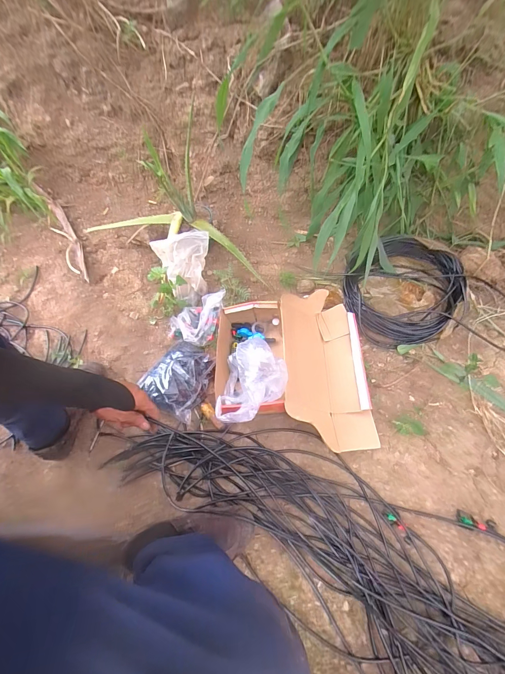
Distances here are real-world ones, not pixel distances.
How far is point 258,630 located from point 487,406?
0.752 m

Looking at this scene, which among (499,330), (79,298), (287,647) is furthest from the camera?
(79,298)

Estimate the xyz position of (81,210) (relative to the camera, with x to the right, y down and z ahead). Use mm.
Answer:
(-688, -506, 1212)

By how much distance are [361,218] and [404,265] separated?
210mm

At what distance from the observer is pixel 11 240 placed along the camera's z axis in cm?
111.2

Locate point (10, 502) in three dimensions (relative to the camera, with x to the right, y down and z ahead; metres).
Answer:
(-0.582, 0.398, 0.727)

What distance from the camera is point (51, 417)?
0.660 meters

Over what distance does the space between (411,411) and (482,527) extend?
0.257 metres

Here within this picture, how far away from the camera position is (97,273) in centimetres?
105.7

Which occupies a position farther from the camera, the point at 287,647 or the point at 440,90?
the point at 440,90

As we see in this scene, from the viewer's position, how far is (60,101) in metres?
1.103

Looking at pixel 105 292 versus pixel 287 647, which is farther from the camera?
pixel 105 292

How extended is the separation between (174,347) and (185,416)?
199mm

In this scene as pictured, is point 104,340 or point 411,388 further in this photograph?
point 104,340

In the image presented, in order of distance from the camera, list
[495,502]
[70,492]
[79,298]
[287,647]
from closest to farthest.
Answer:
[287,647], [495,502], [70,492], [79,298]

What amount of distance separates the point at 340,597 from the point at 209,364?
0.570 meters

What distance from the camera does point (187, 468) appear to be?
731mm

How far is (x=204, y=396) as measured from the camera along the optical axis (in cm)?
81.1

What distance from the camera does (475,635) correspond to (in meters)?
0.543

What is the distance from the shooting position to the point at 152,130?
107.0cm

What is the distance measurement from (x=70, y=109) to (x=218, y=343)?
1.061 metres

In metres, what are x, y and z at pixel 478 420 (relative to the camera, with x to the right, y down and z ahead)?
(0.541, 0.199, 0.723)

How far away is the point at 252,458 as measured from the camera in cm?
69.9
